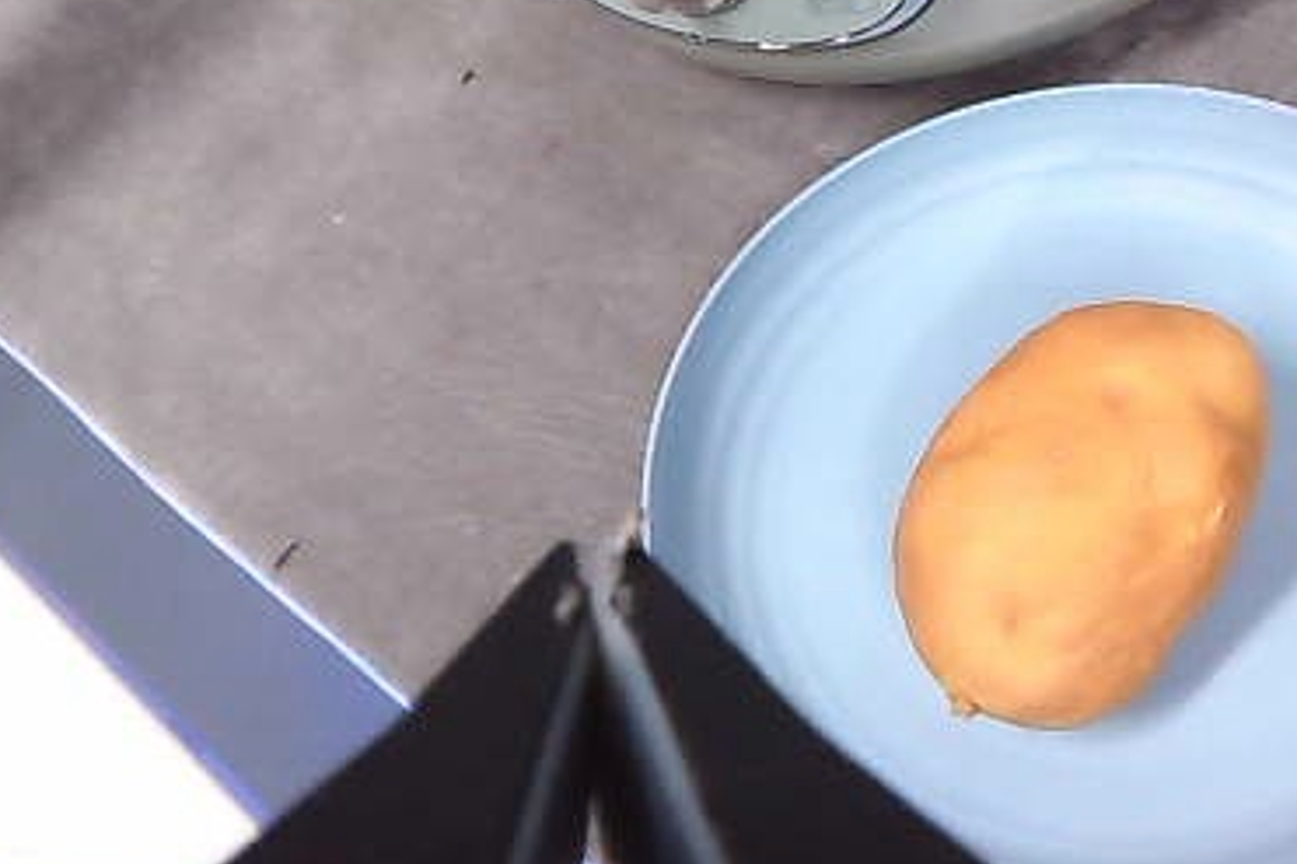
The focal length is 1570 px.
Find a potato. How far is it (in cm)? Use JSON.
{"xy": [1078, 501], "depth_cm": 30.2}
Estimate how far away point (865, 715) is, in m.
0.349
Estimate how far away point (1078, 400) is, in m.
0.313
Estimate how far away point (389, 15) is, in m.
0.515
